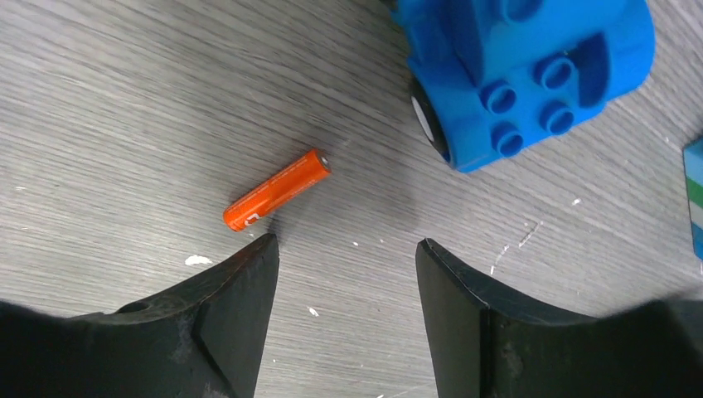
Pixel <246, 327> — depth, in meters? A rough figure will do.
0.10 meters
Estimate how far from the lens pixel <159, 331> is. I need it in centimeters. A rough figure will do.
6 centimeters
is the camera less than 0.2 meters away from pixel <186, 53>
Yes
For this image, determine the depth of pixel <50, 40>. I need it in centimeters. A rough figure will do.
9 centimeters
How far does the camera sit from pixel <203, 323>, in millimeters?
73 millimeters
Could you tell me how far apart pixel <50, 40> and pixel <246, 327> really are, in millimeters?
94 millimeters
